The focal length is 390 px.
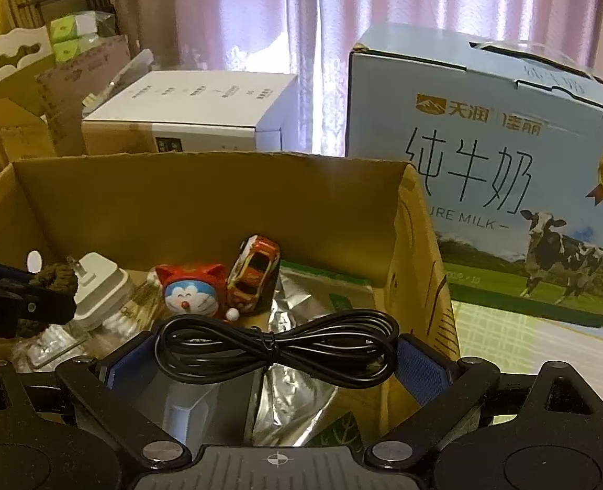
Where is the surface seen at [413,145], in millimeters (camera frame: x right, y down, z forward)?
(74, -65, 245)

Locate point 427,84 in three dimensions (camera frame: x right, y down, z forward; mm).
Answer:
(77, -96, 214)

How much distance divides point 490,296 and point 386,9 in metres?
1.018

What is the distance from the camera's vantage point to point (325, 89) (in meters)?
1.229

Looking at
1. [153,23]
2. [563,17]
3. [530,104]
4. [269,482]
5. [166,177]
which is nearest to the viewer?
[269,482]

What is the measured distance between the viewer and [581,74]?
0.220 m

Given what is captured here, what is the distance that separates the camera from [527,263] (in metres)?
0.275

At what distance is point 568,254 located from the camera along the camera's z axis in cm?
25.5

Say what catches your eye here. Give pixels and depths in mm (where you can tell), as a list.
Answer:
- bundled black cable [278,346]
- milk carton [514,176]: 232 mm

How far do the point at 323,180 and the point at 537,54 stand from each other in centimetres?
20.9

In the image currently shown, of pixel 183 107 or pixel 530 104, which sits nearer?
pixel 530 104

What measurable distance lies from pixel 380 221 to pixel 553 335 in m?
0.194

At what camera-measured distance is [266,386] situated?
25.3 cm

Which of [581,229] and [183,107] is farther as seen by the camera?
[183,107]

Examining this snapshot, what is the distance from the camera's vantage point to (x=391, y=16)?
100.6 cm

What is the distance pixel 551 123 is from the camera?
199 mm

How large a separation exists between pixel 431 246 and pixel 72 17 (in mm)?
1272

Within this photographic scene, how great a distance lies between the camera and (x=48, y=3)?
3.622 ft
